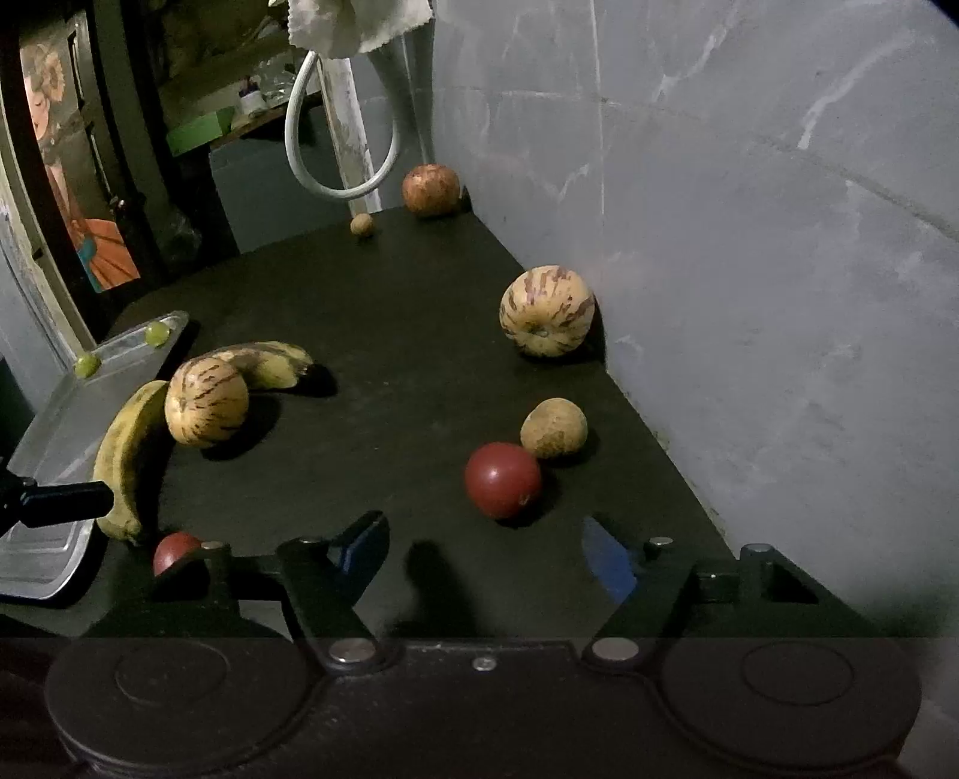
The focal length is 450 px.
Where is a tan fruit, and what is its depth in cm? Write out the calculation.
Pixel: (553, 428)
Opposite edges: (520, 434), (587, 422)
Span in the image = sqrt((587 - 520)^2 + (434 - 422)^2) = 68 px
Real span ≈ 3.1 cm
Depth = focal length * real span / span in the image = 450 * 3.1 / 68 = 20.5 cm
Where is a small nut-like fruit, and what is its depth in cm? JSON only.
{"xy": [361, 225], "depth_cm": 43.8}
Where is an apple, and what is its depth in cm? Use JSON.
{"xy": [430, 189], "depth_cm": 43.5}
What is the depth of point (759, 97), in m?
0.085
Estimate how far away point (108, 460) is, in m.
0.197
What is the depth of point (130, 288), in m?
1.293
